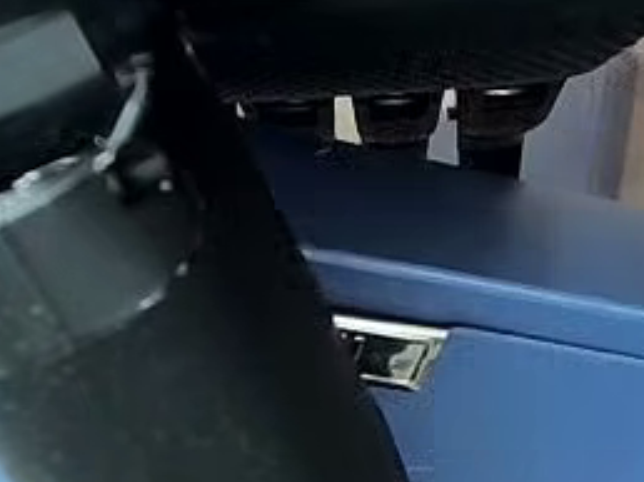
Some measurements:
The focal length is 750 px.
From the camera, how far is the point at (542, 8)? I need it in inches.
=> 2.5in
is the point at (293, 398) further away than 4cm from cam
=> yes
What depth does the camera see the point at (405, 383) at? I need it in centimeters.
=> 10.1cm
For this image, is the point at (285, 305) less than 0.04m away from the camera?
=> no
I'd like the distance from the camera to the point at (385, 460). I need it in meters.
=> 0.078m
